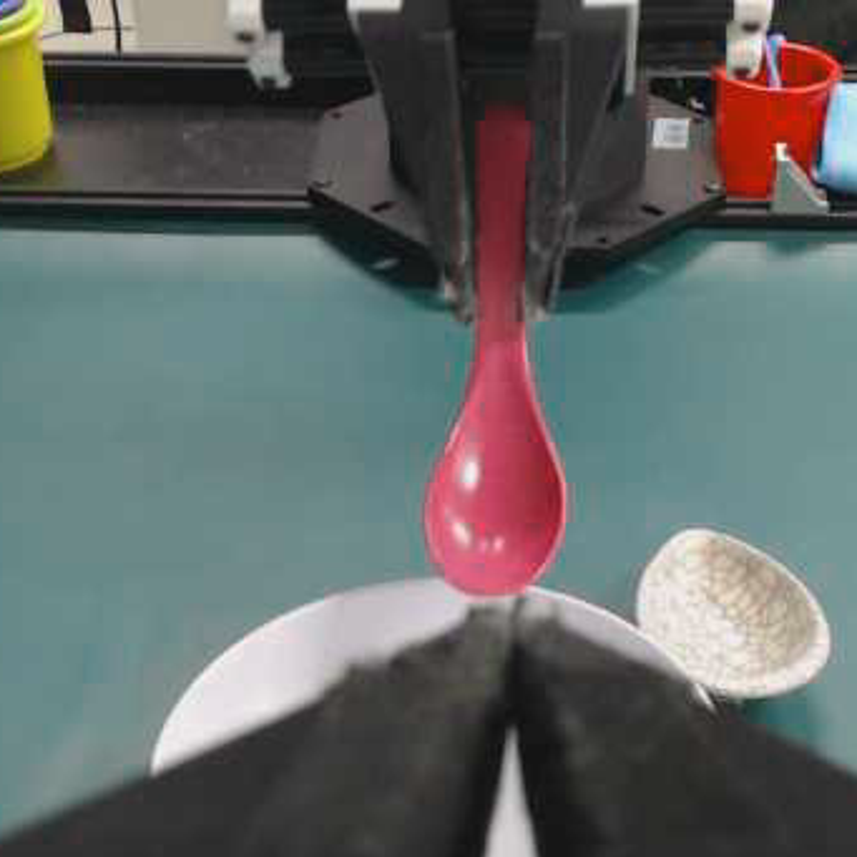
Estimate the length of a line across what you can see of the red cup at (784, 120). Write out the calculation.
Real span ≈ 5.1 cm
Edge pixels: (715, 120), (823, 120)
Span in the image = 823 - 715 = 108 px
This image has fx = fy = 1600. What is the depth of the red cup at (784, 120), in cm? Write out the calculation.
Depth = focal length × real span / span in the image = 1600 × 5.1 / 108 = 75.6 cm
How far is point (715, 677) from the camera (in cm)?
49.3
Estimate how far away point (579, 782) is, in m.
0.081
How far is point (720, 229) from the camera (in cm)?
74.0
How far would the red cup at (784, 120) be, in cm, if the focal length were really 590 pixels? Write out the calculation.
Depth = focal length × real span / span in the image = 590 × 5.1 / 108 = 27.9 cm
